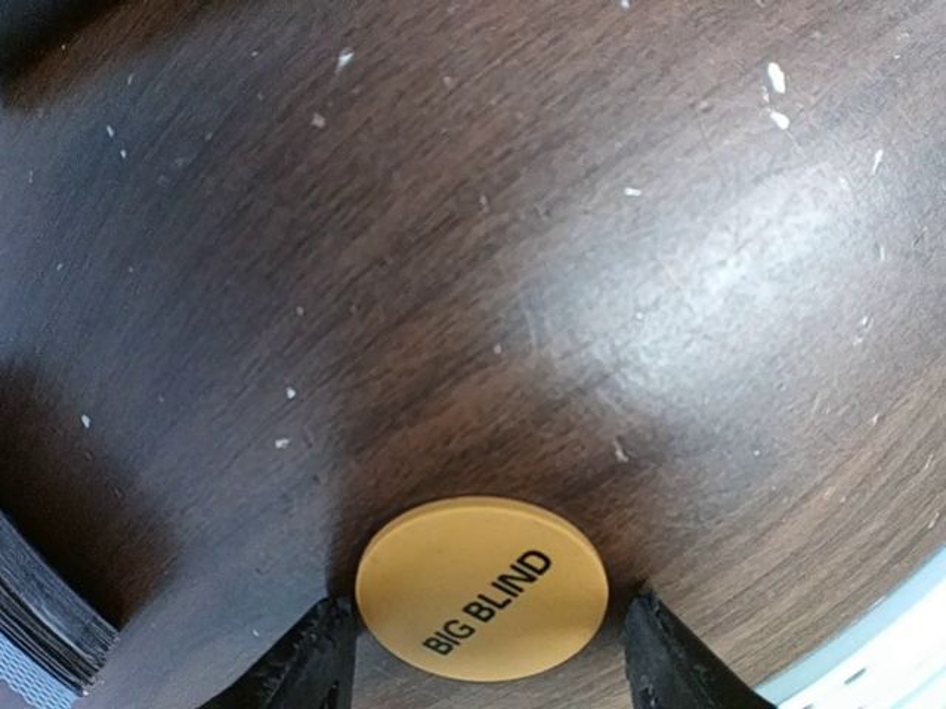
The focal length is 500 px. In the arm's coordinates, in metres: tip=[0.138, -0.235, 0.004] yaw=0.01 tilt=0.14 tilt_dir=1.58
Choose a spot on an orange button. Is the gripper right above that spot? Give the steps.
Orange button: at (481, 590)
Going straight down, the gripper lands at: (491, 622)
Gap right in the image ≈ -0.002 m
Gap up in the image ≈ 0.014 m
Image right, in the arm's axes = (cos(yaw), sin(yaw)) = (cos(0.01), sin(0.01)) = (1.000, 0.010)
Image up, in the arm's axes = (-sin(yaw), cos(yaw)) = (-0.010, 1.000)
Move = gap right × image right + gap up × image up = -0.002 × (1.000, 0.010) + 0.014 × (-0.010, 1.000) = (-0.002, 0.014) m
Goal = tip + move = (0.138, -0.235) + (-0.002, 0.014) = (0.136, -0.221) m
Length of the move = √((-0.002)² + 0.014²) = 0.014 m
Lined up (within 0.02 m)? 0.014 < 0.02, so yes
